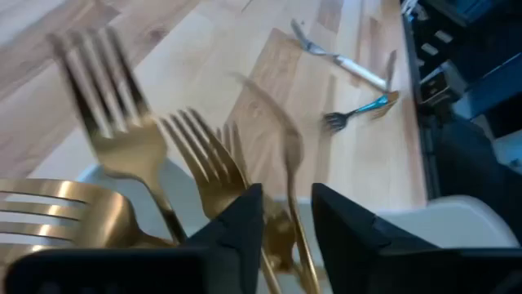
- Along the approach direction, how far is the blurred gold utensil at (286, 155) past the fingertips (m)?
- Approximately 0.122 meters.
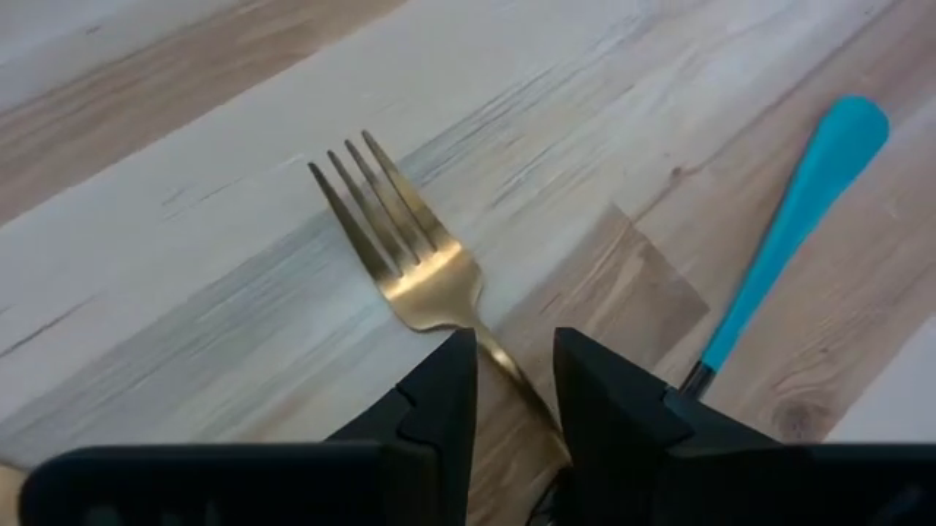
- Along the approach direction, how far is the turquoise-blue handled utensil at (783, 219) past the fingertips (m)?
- Approximately 0.043 meters.
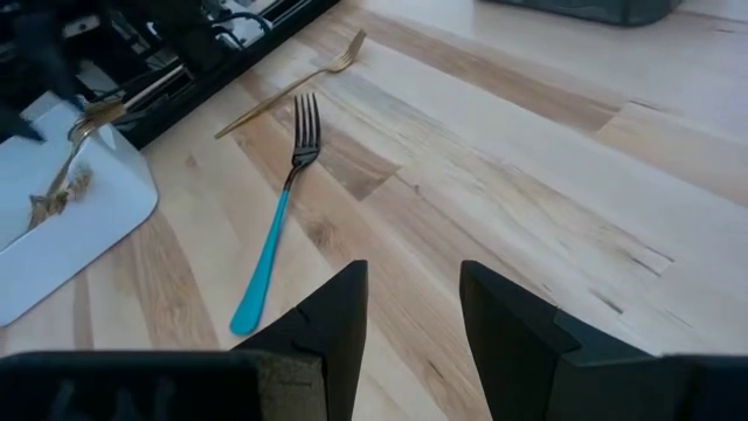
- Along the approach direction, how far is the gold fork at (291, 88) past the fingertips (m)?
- Approximately 0.321 meters.
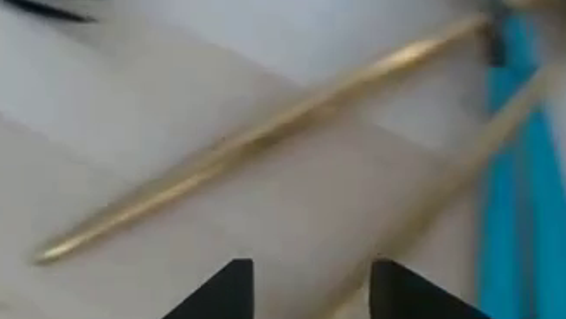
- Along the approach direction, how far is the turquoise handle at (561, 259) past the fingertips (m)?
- Approximately 0.034 meters.
